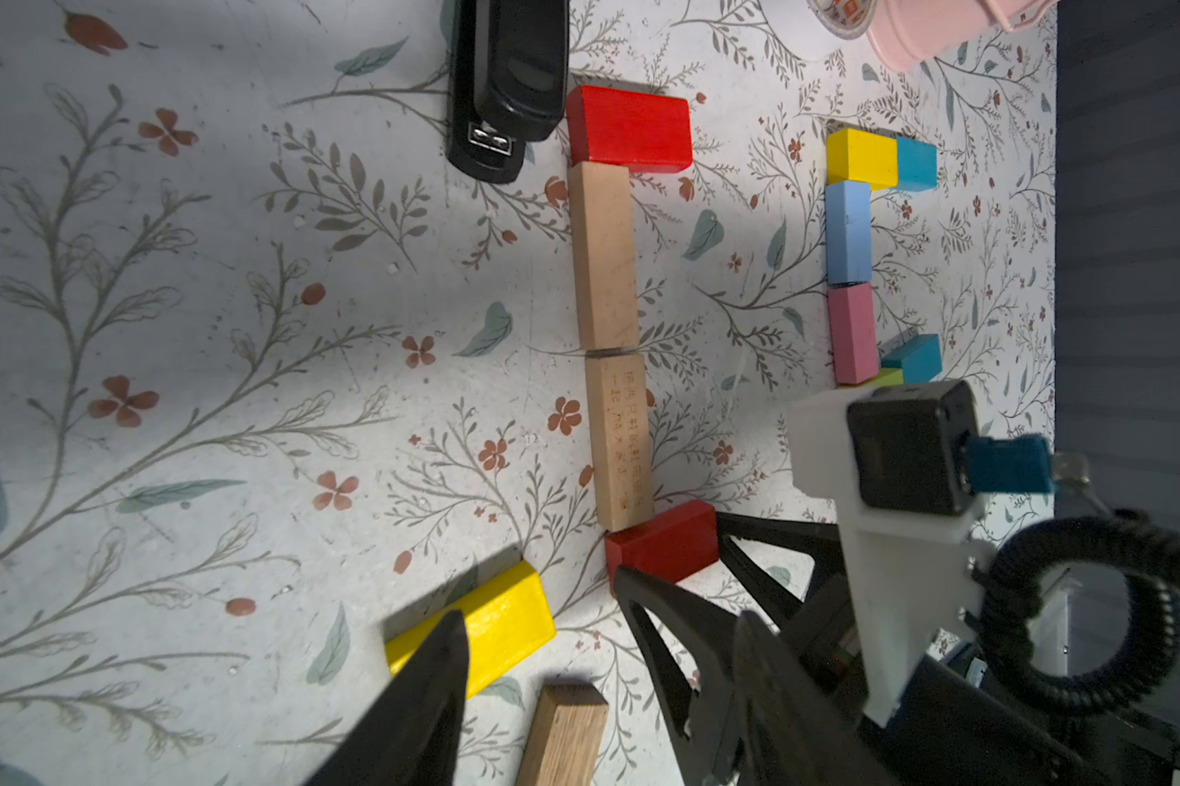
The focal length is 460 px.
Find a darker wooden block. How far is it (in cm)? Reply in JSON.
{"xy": [561, 733], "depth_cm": 19.9}
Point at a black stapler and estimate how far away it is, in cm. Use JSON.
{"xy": [507, 68], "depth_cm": 14.3}
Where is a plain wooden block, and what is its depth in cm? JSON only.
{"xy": [604, 254], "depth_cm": 20.1}
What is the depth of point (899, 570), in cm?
13.4
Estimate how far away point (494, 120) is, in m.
0.15
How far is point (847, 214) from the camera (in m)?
0.29
